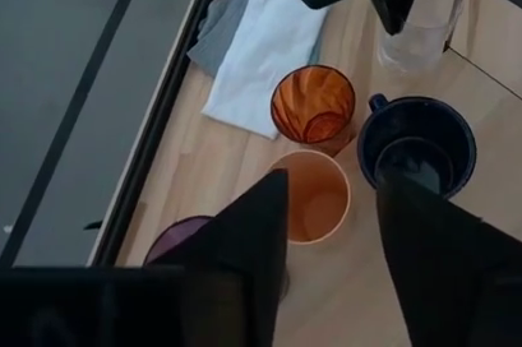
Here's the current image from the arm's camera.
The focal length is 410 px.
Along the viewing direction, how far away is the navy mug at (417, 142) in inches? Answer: Roughly 16.7 inches.
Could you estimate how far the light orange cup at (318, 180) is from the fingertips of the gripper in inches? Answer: Roughly 10.9 inches.
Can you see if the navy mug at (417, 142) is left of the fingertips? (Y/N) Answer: N.
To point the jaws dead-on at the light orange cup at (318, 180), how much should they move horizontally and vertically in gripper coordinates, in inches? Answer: Right: 0.1 inches / down: 5.0 inches.
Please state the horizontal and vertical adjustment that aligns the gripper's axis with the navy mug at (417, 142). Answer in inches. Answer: Right: 4.2 inches / down: 4.3 inches.
